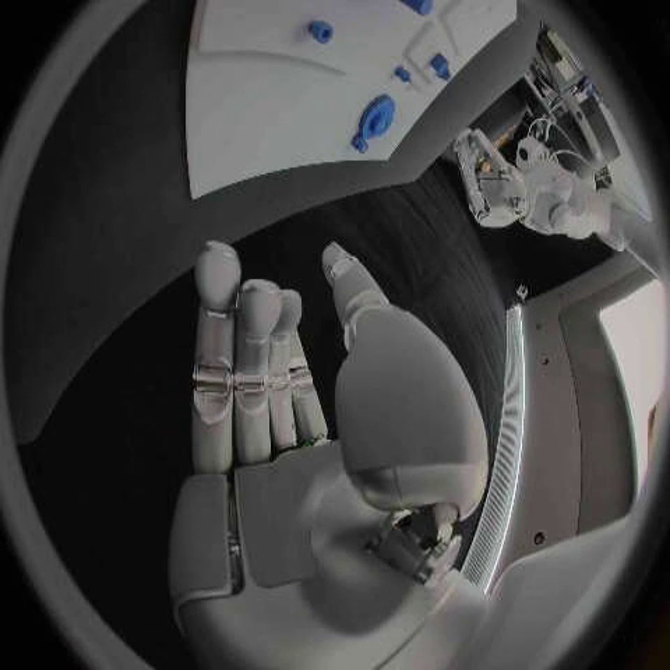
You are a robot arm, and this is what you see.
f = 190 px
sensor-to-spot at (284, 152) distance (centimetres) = 17.8
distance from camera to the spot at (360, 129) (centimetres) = 20.7
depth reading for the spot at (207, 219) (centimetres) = 18.6
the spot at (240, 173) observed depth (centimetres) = 16.1
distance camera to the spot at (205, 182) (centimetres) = 13.6
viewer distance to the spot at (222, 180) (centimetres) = 15.0
